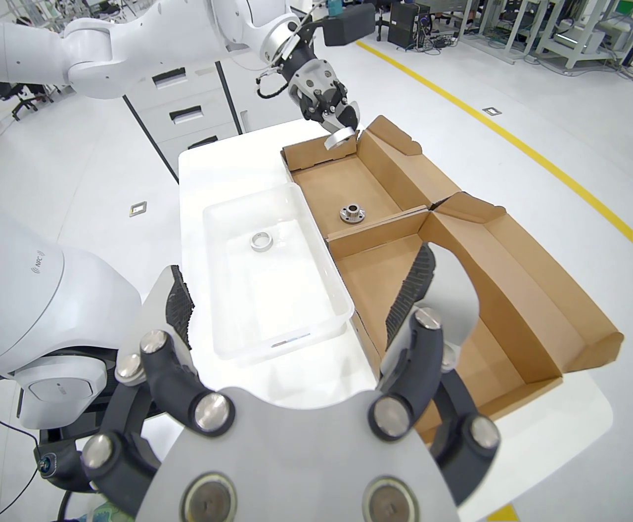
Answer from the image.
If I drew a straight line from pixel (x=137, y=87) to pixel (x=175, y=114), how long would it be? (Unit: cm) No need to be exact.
15 cm.

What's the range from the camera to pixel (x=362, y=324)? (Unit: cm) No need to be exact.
37 cm.

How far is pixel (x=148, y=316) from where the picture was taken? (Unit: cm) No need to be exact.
9 cm.

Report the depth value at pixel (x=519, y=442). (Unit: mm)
293 mm.

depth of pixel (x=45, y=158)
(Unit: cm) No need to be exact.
220 cm.

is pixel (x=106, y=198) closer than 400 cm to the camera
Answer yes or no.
Yes.

